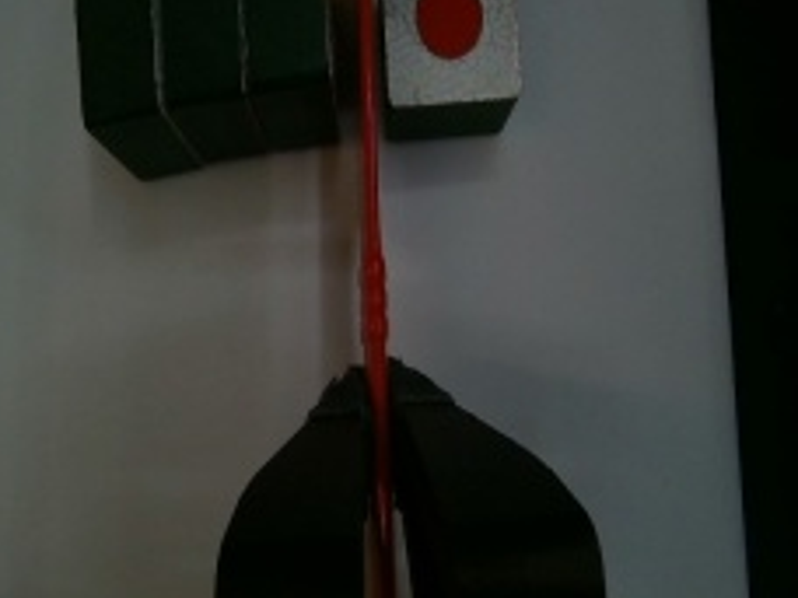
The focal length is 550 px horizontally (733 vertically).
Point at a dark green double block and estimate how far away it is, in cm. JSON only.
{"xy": [215, 47], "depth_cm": 13.2}
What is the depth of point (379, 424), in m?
0.118
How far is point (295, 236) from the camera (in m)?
0.171
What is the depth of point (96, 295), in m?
0.173
